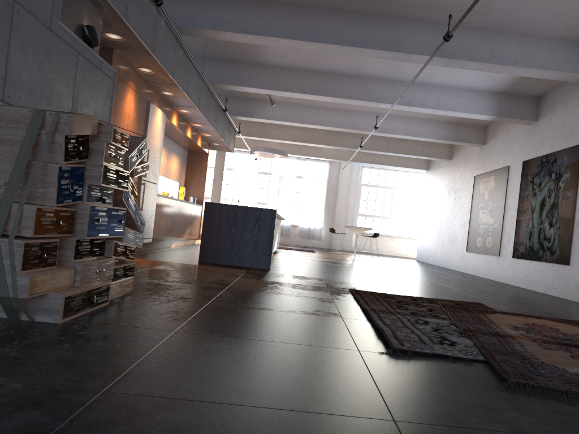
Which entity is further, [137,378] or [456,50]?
[456,50]

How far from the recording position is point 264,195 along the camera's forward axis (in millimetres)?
21770

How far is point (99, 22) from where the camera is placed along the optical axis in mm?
5017

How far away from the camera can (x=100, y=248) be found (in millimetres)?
3634

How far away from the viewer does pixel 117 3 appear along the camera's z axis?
5.14 meters

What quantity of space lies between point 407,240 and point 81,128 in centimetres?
1980

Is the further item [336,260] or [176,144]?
[336,260]

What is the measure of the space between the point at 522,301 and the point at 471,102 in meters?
4.81

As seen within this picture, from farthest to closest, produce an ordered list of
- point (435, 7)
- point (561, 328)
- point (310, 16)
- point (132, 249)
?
point (310, 16)
point (435, 7)
point (561, 328)
point (132, 249)

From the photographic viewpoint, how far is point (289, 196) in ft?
71.0

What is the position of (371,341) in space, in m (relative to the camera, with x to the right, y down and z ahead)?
(0.40, 0.75, 3.31)

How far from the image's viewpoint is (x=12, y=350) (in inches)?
88.6

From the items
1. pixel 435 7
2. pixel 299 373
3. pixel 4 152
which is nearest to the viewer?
pixel 299 373

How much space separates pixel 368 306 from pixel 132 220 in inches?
91.1

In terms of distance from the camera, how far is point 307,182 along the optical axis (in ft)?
71.2

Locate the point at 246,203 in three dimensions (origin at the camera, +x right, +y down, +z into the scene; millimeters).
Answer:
(-2788, -1070, 21607)

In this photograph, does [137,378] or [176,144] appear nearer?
[137,378]

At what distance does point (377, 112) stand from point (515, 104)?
3739mm

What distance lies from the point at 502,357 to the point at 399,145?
45.0 feet

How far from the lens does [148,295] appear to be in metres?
4.18

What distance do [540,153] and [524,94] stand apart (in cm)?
128

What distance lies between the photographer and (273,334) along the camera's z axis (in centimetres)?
318

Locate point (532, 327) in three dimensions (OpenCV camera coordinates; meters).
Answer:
(2.04, 0.92, 4.61)
